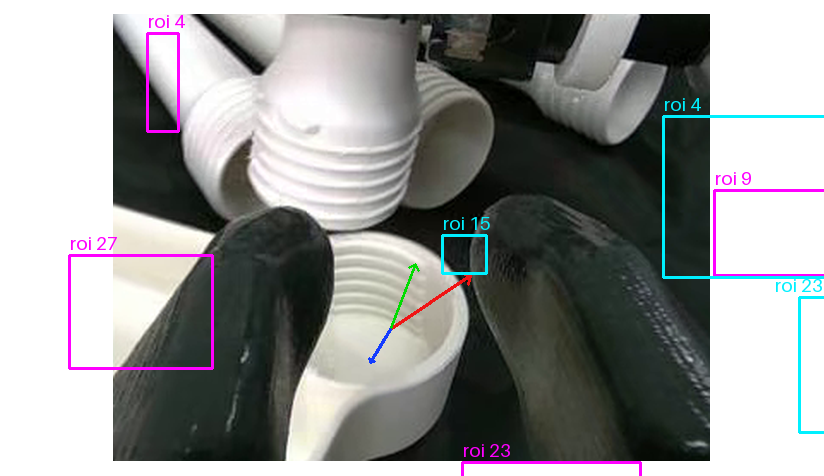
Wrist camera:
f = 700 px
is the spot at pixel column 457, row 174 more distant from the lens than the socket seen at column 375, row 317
yes

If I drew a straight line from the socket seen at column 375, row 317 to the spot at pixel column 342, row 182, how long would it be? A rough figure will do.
Close to 4 cm.

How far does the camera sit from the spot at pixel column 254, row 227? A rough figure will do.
It's roughly 9 cm from the lens.

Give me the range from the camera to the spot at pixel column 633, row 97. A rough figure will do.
Somewhere near 29 cm.

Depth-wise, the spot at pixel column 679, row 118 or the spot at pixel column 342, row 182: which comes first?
The spot at pixel column 342, row 182 is nearer.

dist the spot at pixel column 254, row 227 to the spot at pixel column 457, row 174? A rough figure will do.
My estimate is 17 cm.

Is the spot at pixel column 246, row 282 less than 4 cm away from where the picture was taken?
no

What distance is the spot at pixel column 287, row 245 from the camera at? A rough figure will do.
Roughly 8 cm from the viewpoint.

